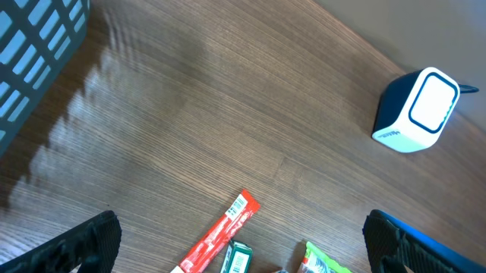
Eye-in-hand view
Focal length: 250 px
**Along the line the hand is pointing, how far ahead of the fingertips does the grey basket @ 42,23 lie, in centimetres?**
14.8 cm

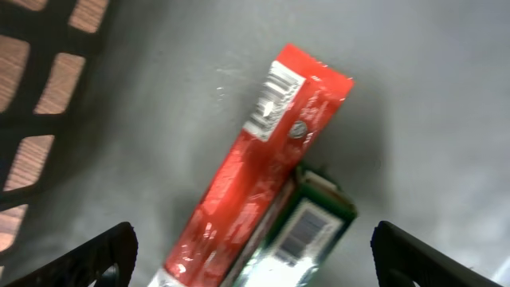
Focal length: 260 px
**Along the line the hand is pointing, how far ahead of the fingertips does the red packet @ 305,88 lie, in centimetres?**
4.6 cm

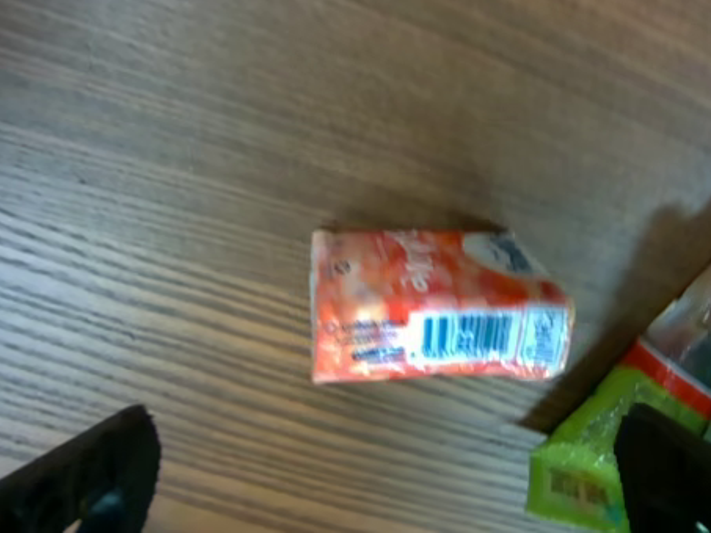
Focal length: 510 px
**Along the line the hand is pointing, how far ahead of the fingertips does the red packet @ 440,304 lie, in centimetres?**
4.2 cm

